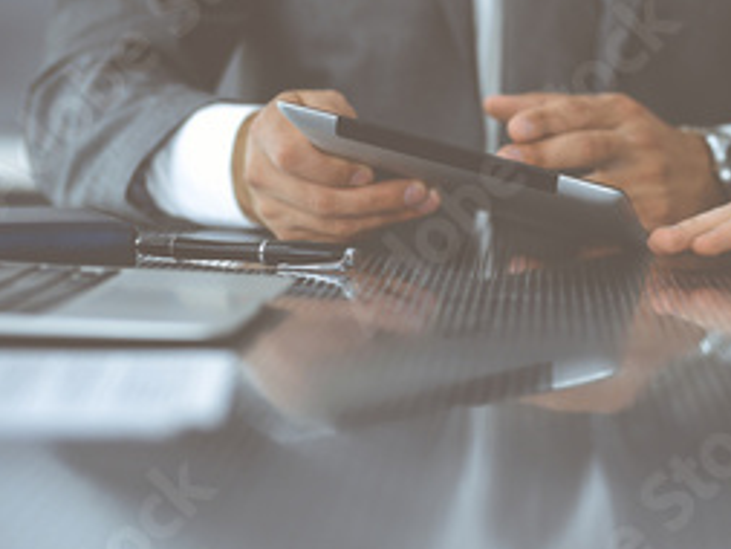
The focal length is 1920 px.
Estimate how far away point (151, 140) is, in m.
1.46
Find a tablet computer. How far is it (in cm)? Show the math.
Location: (481, 180)
Opposite edges: (278, 108), (645, 235)
Size in the image = sqrt((645 - 278)**2 + (235 - 108)**2) = 388 px
True size ~ 23.5 cm
Depth = focal length * true size / size in the image = 1920 * 23.5 / 388 = 116.3 cm
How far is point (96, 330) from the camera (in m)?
0.86
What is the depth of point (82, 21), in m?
1.71
